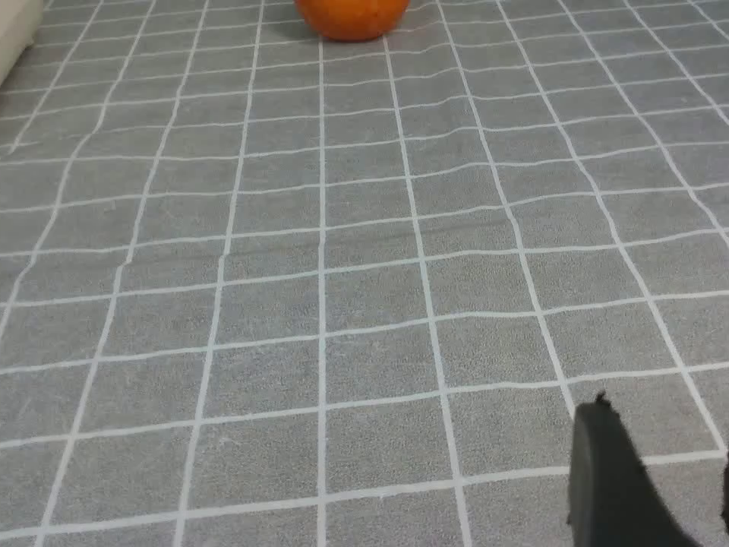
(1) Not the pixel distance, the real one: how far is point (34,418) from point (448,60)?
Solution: 350 millimeters or so.
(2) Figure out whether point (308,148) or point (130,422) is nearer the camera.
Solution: Point (130,422) is in front.
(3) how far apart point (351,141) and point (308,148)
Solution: It comes to 26 millimeters.
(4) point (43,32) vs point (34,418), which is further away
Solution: Point (43,32) is the farther one.
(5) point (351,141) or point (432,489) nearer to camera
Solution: It's point (432,489).
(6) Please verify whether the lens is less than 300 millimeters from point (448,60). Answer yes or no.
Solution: No.
